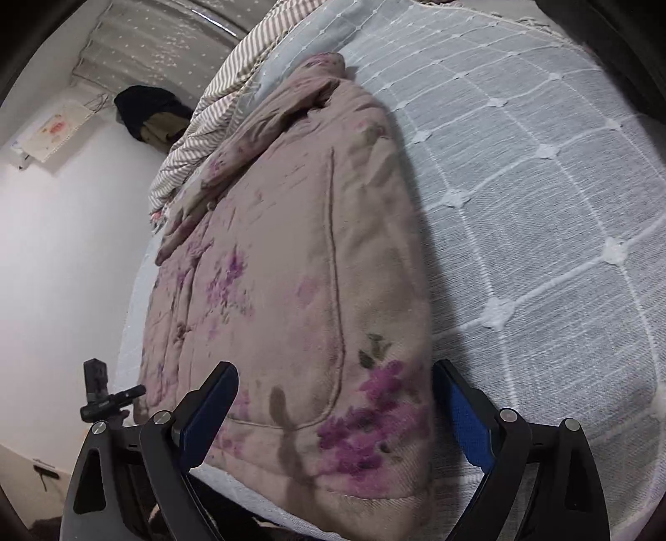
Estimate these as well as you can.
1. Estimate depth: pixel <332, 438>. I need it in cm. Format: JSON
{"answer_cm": 8.4}
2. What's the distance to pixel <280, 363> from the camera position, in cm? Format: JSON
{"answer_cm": 11.8}
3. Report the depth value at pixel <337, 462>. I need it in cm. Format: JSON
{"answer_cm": 7.8}
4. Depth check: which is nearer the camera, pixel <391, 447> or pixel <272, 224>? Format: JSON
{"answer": "pixel <391, 447>"}
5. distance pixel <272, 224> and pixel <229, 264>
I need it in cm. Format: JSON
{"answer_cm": 6.1}
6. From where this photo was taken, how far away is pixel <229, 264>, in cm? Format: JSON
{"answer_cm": 20.4}
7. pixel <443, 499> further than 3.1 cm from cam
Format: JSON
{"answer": true}
